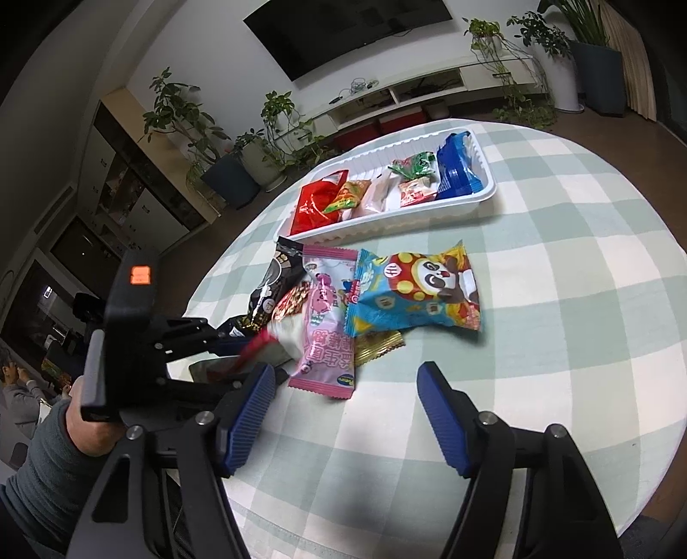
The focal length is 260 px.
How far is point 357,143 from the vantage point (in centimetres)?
176.5

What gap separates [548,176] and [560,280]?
5.50 inches

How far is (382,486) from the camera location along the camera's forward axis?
126 millimetres

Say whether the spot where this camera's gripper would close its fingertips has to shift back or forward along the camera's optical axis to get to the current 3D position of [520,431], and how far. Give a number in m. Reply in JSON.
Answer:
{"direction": "back", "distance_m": 0.063}

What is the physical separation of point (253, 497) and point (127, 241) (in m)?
4.88

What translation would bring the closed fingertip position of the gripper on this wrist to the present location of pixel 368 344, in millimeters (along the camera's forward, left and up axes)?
(55, -15, 3)

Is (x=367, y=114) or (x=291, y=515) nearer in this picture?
(x=291, y=515)

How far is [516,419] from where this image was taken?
11.2 cm

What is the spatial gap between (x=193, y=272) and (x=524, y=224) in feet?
7.74

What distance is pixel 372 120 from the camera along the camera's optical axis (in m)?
1.60

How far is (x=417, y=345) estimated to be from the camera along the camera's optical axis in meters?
0.17

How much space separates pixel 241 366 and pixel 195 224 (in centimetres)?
320.6

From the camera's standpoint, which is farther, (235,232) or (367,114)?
(235,232)

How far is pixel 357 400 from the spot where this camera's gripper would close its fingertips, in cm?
5.5

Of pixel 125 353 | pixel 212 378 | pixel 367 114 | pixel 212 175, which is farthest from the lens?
pixel 212 175

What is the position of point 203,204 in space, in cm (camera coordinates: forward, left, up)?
(249.2, 157.5, 103.8)

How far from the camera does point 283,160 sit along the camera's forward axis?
6.278 ft

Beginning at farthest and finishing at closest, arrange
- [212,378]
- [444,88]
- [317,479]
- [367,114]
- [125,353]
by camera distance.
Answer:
[367,114], [444,88], [212,378], [317,479], [125,353]

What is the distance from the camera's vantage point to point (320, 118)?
61.45 inches

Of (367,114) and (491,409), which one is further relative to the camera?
(367,114)

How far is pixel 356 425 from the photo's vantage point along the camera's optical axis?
0.16 m

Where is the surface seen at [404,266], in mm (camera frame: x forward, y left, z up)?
(162, -37, 19)

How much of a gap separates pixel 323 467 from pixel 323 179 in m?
0.33

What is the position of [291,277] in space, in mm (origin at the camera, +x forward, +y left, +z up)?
(281, 58, 22)

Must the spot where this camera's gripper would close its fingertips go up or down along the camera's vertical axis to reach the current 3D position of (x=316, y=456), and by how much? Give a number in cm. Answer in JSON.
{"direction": "down", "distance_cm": 7.3}

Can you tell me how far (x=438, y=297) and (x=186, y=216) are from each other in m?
3.33

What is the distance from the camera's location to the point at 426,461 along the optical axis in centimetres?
12.4
